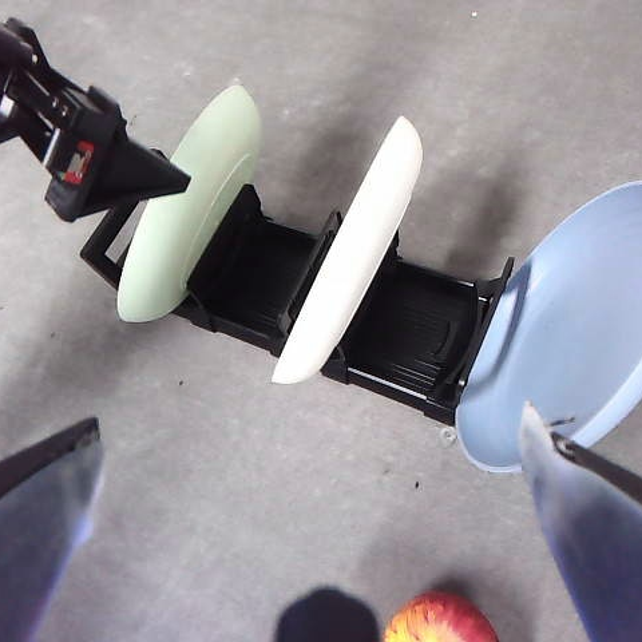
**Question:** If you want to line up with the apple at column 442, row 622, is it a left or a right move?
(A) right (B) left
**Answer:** A

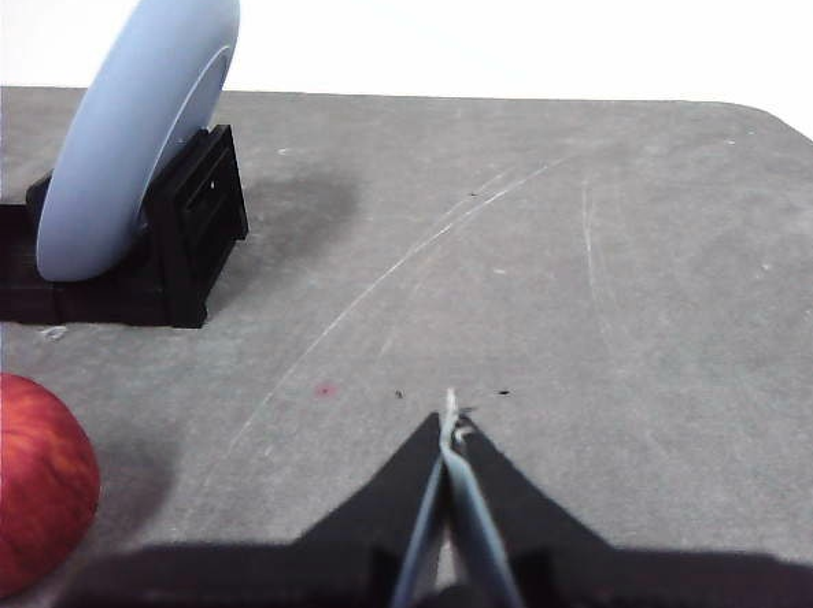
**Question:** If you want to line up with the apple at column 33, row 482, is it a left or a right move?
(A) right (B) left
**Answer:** B

